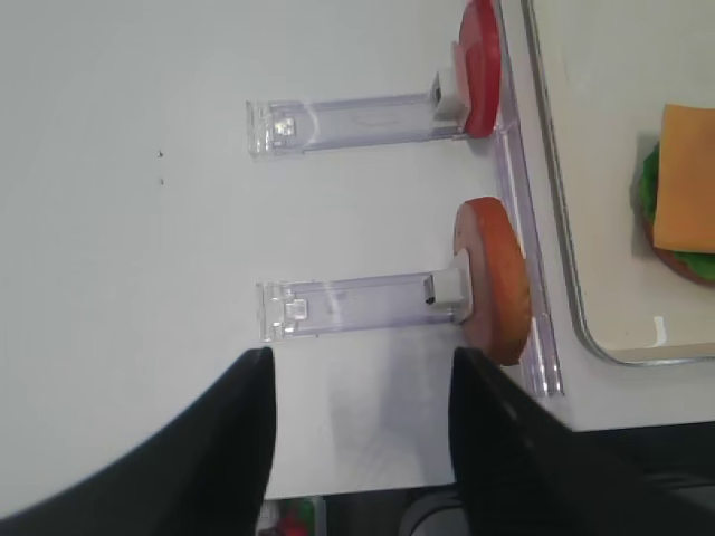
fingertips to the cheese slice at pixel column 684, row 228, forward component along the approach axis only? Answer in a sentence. Depth-wise, along the approach, the cheese slice at pixel column 684, row 228 lies in front of the fingers by 7.7 inches.
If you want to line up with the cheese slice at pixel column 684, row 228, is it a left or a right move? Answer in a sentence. The cheese slice at pixel column 684, row 228 lies to the gripper's right.
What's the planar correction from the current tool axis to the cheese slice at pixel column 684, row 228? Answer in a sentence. To line the gripper up with the cheese slice at pixel column 684, row 228 in its own frame, it should move 7.4 inches right and 1.5 inches down.
